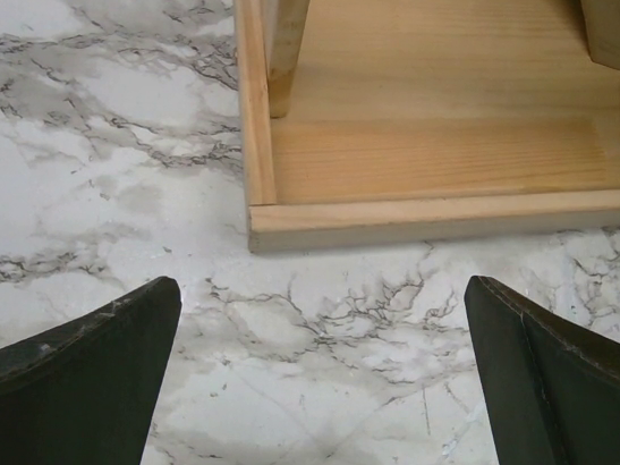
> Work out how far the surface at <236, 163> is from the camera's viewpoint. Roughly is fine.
Approximately 0.35 metres
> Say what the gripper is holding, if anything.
The gripper isn't holding anything.
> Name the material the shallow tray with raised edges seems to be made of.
Light-coloured wood
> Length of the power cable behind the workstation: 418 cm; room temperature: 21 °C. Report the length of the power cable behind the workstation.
418 cm
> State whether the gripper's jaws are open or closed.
The gripper's jaws are open, with a wide gap between them.
